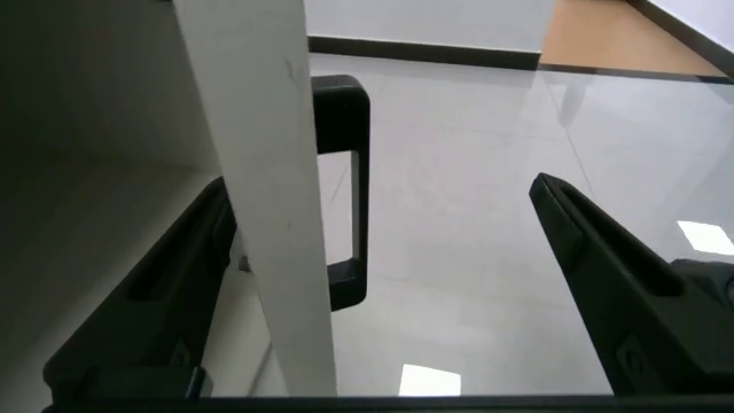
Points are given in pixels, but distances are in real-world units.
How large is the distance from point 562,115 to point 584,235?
4.695 feet

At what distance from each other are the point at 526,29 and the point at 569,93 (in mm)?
355

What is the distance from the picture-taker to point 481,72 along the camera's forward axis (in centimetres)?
159.2

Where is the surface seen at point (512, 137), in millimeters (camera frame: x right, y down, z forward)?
(476, -235, 1235)

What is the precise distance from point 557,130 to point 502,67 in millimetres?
517

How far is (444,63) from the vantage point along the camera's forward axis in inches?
64.46

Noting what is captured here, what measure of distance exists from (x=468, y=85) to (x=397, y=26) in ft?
1.347

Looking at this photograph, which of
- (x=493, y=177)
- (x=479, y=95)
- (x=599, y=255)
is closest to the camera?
(x=599, y=255)

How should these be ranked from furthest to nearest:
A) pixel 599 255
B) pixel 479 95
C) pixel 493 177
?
pixel 479 95
pixel 493 177
pixel 599 255

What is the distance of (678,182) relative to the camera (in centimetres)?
104.7

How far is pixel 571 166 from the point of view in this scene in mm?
1130

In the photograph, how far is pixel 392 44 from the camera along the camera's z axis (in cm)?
161.2

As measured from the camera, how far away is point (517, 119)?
131.6 centimetres

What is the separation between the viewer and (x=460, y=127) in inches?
49.22

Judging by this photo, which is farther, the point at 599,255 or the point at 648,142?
the point at 648,142

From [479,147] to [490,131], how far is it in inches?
4.46

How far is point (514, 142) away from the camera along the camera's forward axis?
1213 millimetres

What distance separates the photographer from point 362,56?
1643 millimetres

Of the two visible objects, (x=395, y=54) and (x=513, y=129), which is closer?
(x=513, y=129)

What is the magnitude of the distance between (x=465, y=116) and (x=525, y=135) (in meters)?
0.214

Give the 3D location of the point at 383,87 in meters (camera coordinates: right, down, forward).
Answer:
(0.058, -0.455, 1.413)

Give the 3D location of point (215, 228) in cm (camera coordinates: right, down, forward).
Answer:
(-4.0, 0.5, 9.6)
